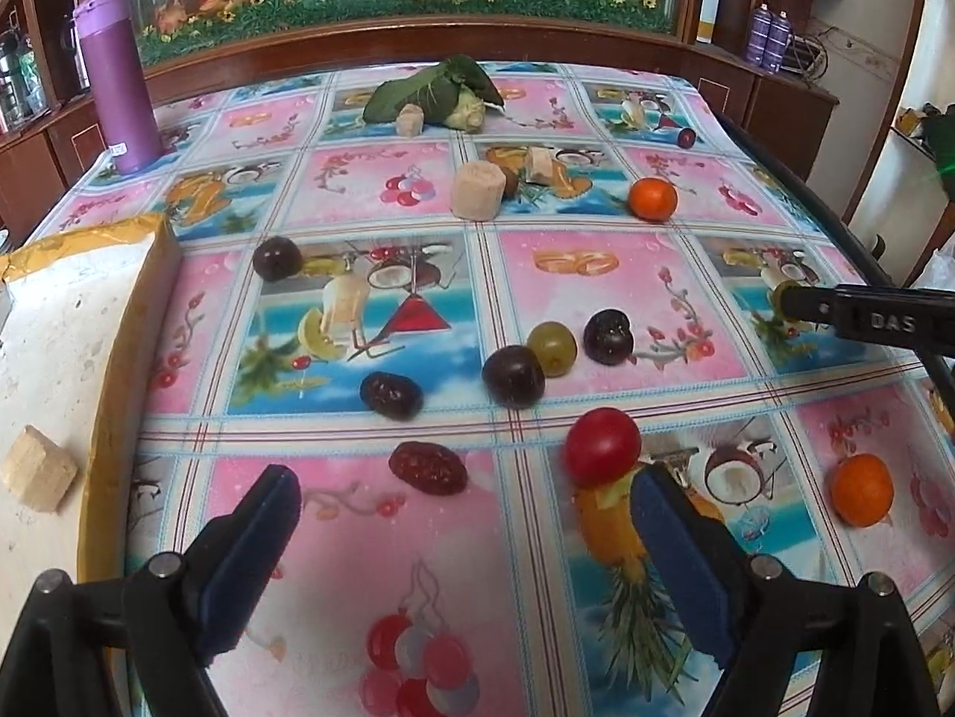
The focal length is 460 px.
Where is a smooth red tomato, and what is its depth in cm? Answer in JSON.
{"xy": [601, 446], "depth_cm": 16.1}
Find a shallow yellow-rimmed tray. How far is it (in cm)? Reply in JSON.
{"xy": [121, 351], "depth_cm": 17.0}
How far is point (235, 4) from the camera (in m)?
0.89
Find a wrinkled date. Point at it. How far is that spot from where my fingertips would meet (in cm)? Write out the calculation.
Where the fingertips would meet: pixel (462, 462), depth ≈ 13.1 cm
Wrinkled date: pixel (428, 468), depth ≈ 16.4 cm
Forward = object depth - fingertip depth = 16.4 - 13.1 = 3.3 cm
Right of the fingertips ≈ -1.3 cm
Down from the fingertips ≈ 1.1 cm
Total distance = √(forward² + right² + down²) = √(3.3² + (-1.3)² + 1.1²) = 3.7 cm
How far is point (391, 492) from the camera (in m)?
0.17
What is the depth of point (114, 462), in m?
0.15
